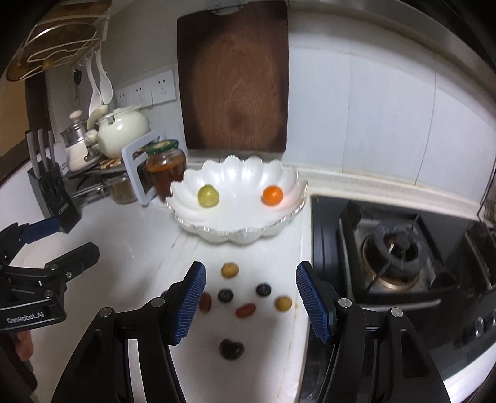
The physical width of the green fruit @ x=207, y=195 comes out to 47 mm.
The orange fruit @ x=272, y=195 has a width of 44 mm.
Measured in 3D, the distance from the orange fruit @ x=272, y=195 to the white scalloped bowl @ x=240, y=219 is 84 mm.
The green fruit @ x=207, y=195 sits 400 mm from the camera.
